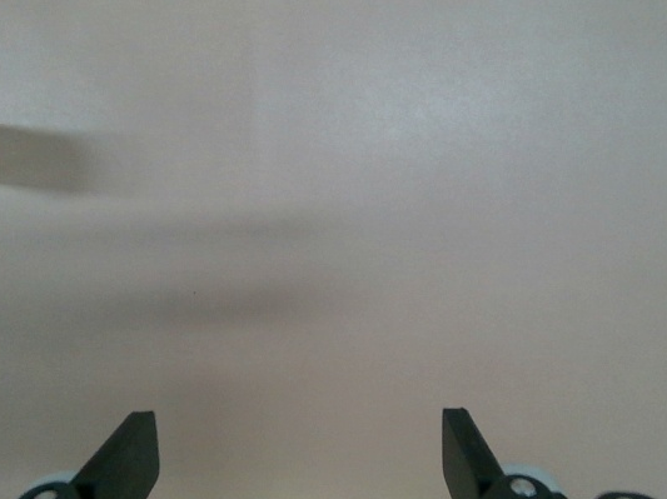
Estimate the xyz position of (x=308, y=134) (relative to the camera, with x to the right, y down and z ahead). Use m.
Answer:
(-0.031, -0.141, 0.590)

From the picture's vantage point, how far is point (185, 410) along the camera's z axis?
668 mm

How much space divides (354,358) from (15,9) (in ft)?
1.965

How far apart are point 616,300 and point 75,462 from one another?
0.774 m

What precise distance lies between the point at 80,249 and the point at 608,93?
2.253ft

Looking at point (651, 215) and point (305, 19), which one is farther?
point (651, 215)

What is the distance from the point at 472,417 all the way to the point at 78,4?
2.377ft

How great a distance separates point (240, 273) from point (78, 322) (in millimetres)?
232

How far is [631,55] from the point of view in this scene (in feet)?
1.853

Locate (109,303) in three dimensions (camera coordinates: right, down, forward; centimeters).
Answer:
(-29.7, 7.1, 63.9)

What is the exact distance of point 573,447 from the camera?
672 millimetres

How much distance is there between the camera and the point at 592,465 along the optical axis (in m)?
0.677

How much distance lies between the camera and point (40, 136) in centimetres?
59.6

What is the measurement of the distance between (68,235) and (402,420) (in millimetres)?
508

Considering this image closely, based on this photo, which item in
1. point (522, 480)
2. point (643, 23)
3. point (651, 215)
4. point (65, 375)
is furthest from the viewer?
point (65, 375)

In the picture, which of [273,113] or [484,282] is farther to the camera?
[484,282]

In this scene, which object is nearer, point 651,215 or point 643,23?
point 643,23

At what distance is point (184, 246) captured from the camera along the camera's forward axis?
2.040 feet

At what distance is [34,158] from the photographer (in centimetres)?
60.1

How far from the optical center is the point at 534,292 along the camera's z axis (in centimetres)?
62.7

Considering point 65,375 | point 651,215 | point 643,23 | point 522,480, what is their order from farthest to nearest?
point 65,375 → point 651,215 → point 643,23 → point 522,480

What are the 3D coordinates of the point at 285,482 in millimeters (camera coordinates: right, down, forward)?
(-68, 331, 689)

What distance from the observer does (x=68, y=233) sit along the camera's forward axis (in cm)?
62.0
